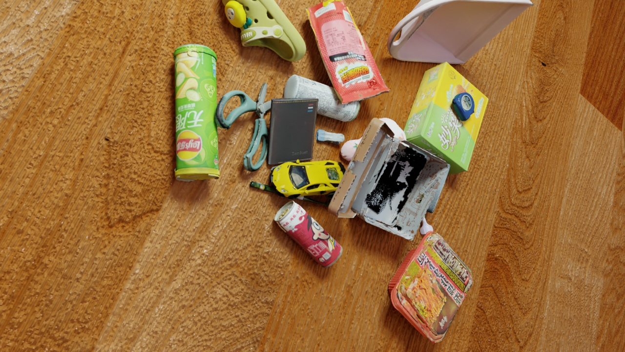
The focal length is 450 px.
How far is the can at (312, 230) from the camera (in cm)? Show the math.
Opposite edges: (280, 208), (336, 261)
Physical size across the line of sight: about 14.2 cm
Size in pixels = sqrt((336 - 280)^2 + (261 - 208)^2) = 77 px
Depth = focal length * physical size / size in pixels = 450 * 14.2 / 77 = 83.0 cm
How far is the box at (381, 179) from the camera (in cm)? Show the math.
Opposite edges: (396, 124), (351, 217)
Physical size across the line of sight: about 19.6 cm
Size in pixels = sqrt((396 - 351)^2 + (217 - 124)^2) = 103 px
Depth = focal length * physical size / size in pixels = 450 * 19.6 / 103 = 85.6 cm
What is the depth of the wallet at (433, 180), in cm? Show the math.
Opposite edges: (420, 147), (424, 213)
Physical size across the line of sight: about 14.3 cm
Size in pixels = sqrt((424 - 420)^2 + (213 - 147)^2) = 66 px
Depth = focal length * physical size / size in pixels = 450 * 14.3 / 66 = 97.5 cm
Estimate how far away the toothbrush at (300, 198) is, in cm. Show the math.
Opposite edges: (249, 184), (328, 203)
Physical size across the line of sight: about 15.4 cm
Size in pixels = sqrt((328 - 249)^2 + (203 - 184)^2) = 81 px
Depth = focal length * physical size / size in pixels = 450 * 15.4 / 81 = 85.6 cm
